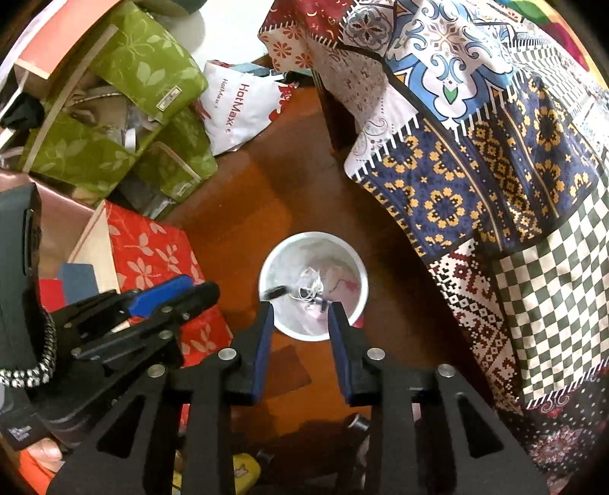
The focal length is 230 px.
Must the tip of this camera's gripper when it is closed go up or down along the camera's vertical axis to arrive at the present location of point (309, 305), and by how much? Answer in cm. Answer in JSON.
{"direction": "down", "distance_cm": 8.9}

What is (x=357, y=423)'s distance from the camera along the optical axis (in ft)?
1.458

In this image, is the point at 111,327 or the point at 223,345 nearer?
the point at 111,327

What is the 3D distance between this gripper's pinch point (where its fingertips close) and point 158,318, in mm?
80

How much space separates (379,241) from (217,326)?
47.3 cm

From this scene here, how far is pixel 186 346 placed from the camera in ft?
1.401

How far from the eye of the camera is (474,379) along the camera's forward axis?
412mm

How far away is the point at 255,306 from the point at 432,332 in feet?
1.528

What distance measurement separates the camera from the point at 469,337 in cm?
21.3

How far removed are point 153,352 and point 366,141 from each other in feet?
0.727

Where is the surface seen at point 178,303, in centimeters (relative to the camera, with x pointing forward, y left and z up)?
(12.8, 7.3, -3.2)

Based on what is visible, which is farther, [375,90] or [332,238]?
[332,238]

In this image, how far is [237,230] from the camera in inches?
26.35

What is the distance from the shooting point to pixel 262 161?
69.2 centimetres

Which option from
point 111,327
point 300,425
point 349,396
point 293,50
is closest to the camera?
point 349,396

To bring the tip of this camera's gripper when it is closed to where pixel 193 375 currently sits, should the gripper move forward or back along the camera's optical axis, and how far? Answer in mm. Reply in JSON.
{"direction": "back", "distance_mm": 61}

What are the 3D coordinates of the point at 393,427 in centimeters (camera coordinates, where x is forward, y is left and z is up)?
(4.4, -2.5, -4.5)

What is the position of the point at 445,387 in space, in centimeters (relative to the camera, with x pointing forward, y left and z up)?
(5.4, -4.7, -4.3)

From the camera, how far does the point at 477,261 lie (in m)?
0.190

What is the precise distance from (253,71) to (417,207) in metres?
0.817

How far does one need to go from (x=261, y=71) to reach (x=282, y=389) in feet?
3.461

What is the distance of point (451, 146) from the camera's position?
0.160m

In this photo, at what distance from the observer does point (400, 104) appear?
15.6 cm

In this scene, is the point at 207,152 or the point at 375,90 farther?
the point at 207,152

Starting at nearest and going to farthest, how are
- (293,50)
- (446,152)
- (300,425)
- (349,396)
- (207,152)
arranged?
(349,396) → (446,152) → (293,50) → (300,425) → (207,152)

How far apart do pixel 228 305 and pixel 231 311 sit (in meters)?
0.020

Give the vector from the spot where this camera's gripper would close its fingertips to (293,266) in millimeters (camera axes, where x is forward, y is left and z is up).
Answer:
(379, 9, 5)
